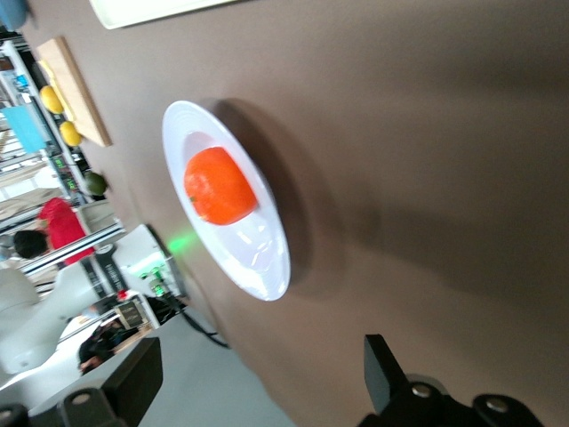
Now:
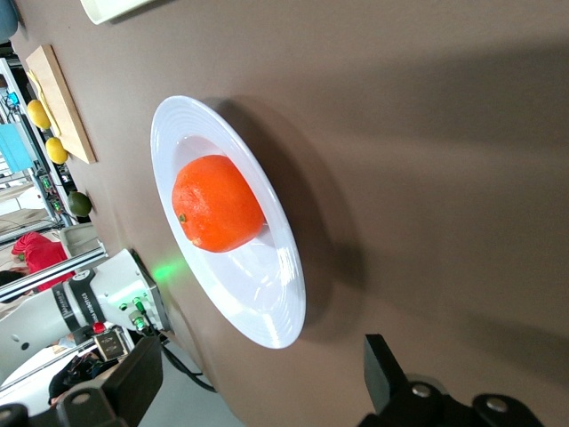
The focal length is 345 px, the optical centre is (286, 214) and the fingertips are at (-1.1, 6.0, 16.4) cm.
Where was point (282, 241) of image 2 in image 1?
[270, 216]
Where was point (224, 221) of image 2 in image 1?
[225, 201]
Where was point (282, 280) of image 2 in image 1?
[273, 246]
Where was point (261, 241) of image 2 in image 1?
[257, 214]
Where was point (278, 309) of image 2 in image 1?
[271, 269]
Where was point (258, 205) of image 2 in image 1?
[250, 189]
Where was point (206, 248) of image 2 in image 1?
[212, 222]
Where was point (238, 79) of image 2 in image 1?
[232, 85]
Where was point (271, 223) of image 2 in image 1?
[261, 202]
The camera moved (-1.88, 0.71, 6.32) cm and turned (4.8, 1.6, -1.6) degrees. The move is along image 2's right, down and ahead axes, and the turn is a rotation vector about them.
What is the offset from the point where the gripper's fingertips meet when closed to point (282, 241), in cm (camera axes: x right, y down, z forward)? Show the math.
Match in image 1: (270, 216)
Lens distortion: small
With the camera's turn undone = (270, 216) rotated by (-4.8, -1.6, 1.6) degrees = (260, 244)
Disparity in x = 260 - 282 = -22 px
Pixels from centre = 260 - 286 = -26 px
Depth = (focal length · move right - pixels from centre · move ahead) / disparity = (345 · (-1.88) - (-26) · 6.32) / (-22) = (-648.6 - (-164.32)) / (-22) = -484.28 / (-22) = 22.0 cm
Right of the camera = (x - centre x) · depth / focal length = (282 - 286) · 22.0 / 345 = -0.3 cm
Down from the camera = (y - centre y) · depth / focal length = (241 - 214) · 22.0 / 345 = 1.7 cm
From the fingertips = (right, down, depth) - fingertips = (-0.3, 1.7, 22.0) - (-1.1, 6.0, 16.4) = (0.8, -4.3, 5.6) cm
Between the fingers? no
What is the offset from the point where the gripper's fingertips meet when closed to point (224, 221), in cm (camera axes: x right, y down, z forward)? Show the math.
Match in image 1: (225, 201)
Lens distortion: small
With the camera's turn undone = (225, 201) rotated by (-4.8, -1.6, 1.6) degrees = (215, 228)
Disparity in x = 215 - 224 = -9 px, too small to triangulate
Estimated depth ≈ 24.2 cm
Right of the camera = (x - centre x) · depth / focal length = (224 - 286) · 24.2 / 345 = -4.3 cm
Down from the camera = (y - centre y) · depth / focal length = (221 - 214) · 24.2 / 345 = 0.5 cm
From the fingertips = (right, down, depth) - fingertips = (-4.3, 0.5, 24.2) - (-1.1, 6.0, 16.4) = (-3.2, -5.5, 7.8) cm
Between the fingers? no
